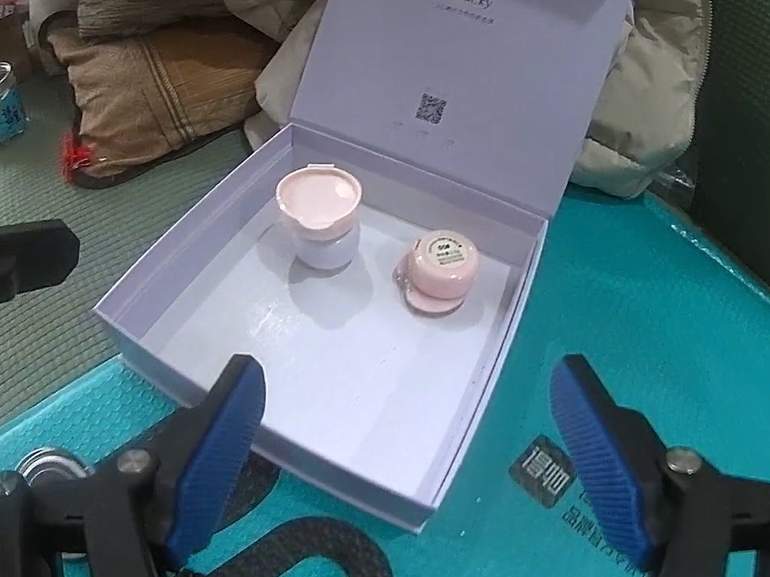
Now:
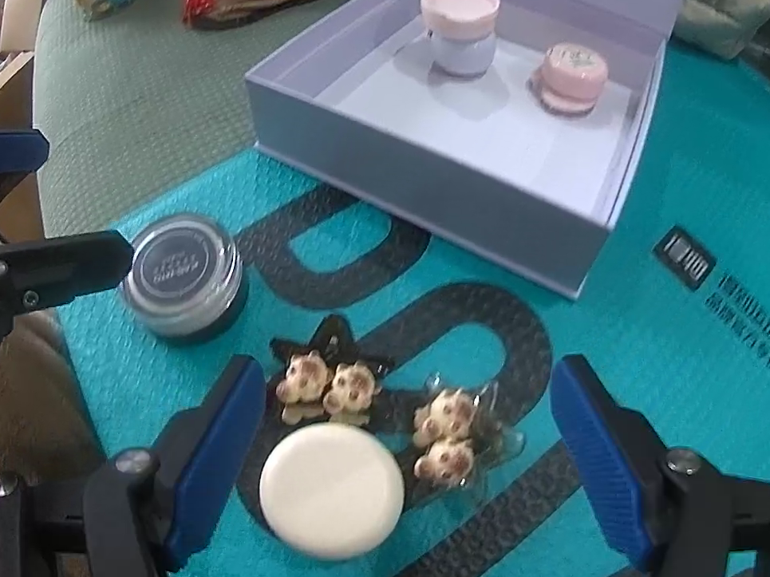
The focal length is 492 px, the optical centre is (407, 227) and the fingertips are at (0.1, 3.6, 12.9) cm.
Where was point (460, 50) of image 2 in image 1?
[319, 249]
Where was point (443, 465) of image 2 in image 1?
out of view
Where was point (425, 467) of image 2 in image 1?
out of view
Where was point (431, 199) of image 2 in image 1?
[277, 442]
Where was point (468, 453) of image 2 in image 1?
out of view
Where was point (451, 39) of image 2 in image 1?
[308, 240]
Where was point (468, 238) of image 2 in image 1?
[315, 477]
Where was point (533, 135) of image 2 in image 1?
[392, 344]
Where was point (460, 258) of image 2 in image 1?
[308, 493]
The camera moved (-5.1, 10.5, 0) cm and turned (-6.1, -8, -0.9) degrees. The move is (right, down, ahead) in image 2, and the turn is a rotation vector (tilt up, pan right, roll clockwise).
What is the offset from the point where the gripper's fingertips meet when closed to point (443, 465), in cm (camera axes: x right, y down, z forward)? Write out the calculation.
Match in image 1: out of view, so can't triangulate
Depth ≈ 16.7 cm
Right of the camera ≈ 1.3 cm
Down from the camera ≈ 8.8 cm
From the fingertips = (right, down, depth) − fingertips = (1.3, 8.8, 16.7) − (0.1, 3.6, 12.9) = (1.2, 5.2, 3.8) cm
Between the fingers? no
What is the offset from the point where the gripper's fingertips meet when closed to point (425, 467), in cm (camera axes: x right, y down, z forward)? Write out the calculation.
Match in image 1: out of view, so can't triangulate
Depth ≈ 16.8 cm
Right of the camera ≈ 0.7 cm
Down from the camera ≈ 8.9 cm
From the fingertips = (right, down, depth) − fingertips = (0.7, 8.9, 16.8) − (0.1, 3.6, 12.9) = (0.6, 5.3, 3.9) cm
Between the fingers? no
